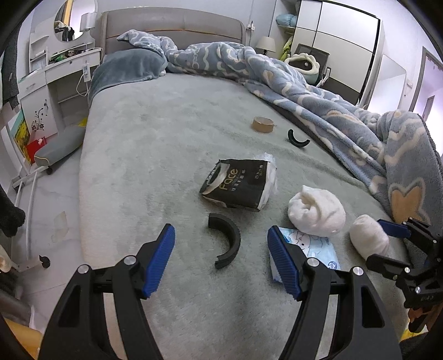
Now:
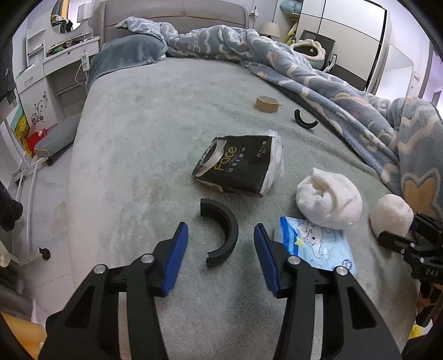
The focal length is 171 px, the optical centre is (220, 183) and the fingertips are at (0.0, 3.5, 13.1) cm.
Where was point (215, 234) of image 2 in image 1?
[221, 242]
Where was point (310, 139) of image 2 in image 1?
[302, 158]
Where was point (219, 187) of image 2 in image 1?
[223, 203]
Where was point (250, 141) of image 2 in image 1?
[249, 164]
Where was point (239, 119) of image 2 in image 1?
[238, 141]
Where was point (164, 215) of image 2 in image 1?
[177, 227]
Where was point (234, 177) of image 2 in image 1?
[236, 195]
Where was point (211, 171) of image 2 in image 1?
[217, 190]
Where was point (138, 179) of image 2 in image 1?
[151, 195]
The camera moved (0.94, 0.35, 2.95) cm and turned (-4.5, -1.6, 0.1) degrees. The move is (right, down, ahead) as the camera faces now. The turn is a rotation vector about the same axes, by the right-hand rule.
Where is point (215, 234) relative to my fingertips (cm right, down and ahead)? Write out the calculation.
Same point in image 1: (221, 242)
Lens distortion: small
Without the rotation = (221, 242) rotated by (4.5, 1.6, -0.1) degrees = (226, 227)
Shift in x = 226 - 215 = 11 px
Pixels from centre = 226 - 220 = 6 px
Depth = (focal length * move right - pixels from centre * move ahead) / shift = (171 * 0.94 - 6 * 2.95) / 11 = (160.74 - 17.7) / 11 = 143.04 / 11 = 13.0 cm
Right of the camera = (x - centre x) * depth / focal length = (215 - 220) * 13.0 / 171 = -0.4 cm
Down from the camera = (y - centre y) * depth / focal length = (234 - 183) * 13.0 / 171 = 3.9 cm
From the fingertips = (right, down, depth) - fingertips = (-0.4, 3.9, 13.0) - (0.0, 3.5, 13.1) = (-0.4, 0.4, -0.1) cm
Is that point where the fingertips would close? yes
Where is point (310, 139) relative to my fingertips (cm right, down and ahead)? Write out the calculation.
Same point in image 1: (302, 158)
Lens distortion: too large to triangulate
Estimated depth ≈ 24.1 cm
Right of the camera ≈ 14.6 cm
Down from the camera ≈ -7.0 cm
From the fingertips = (right, down, depth) - fingertips = (14.6, -7.0, 24.1) - (0.0, 3.5, 13.1) = (14.6, -10.5, 11.0) cm
Is that point where the fingertips would close? no
